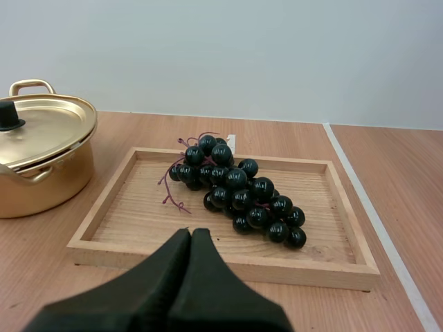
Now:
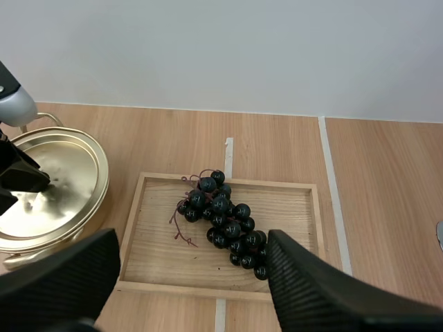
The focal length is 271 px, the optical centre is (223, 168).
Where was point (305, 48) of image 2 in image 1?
[304, 38]
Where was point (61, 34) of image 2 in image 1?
[78, 24]
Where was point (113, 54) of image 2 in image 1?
[122, 47]
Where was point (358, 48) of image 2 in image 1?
[354, 37]
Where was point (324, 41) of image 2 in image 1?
[321, 29]
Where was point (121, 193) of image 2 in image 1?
[105, 171]
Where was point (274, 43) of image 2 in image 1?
[275, 32]
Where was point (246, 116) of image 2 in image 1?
[249, 122]
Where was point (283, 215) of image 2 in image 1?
[297, 191]
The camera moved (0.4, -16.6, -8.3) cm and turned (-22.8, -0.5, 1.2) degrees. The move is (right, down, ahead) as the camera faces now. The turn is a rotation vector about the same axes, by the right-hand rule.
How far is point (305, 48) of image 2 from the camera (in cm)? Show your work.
Match in image 1: (304, 38)
Lens distortion: small
Without the rotation = (304, 38) rotated by (22.8, 0.5, -1.2) degrees = (331, -141)
Shift in y = -141 - 48 = -189 px
Pixels from centre = -141 - 168 = -309 px
Depth = (focal length * move down - pixels from centre * move ahead) / shift = (271 * (-16.6) - (-309) * (-8.3)) / (-189) = (-4498.6 - 2564.7) / (-189) = -7063.3 / (-189) = 37.4 cm
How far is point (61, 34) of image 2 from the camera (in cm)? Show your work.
Match in image 1: (78, 24)
Lens distortion: small
Without the rotation = (78, 24) rotated by (22.8, 0.5, -1.2) degrees = (20, -157)
Shift in y = -157 - 34 = -191 px
Pixels from centre = -157 - 168 = -325 px
Depth = (focal length * move down - pixels from centre * move ahead) / shift = (271 * (-16.6) - (-325) * (-8.3)) / (-191) = (-4498.6 - 2697.5) / (-191) = -7196.1 / (-191) = 37.7 cm
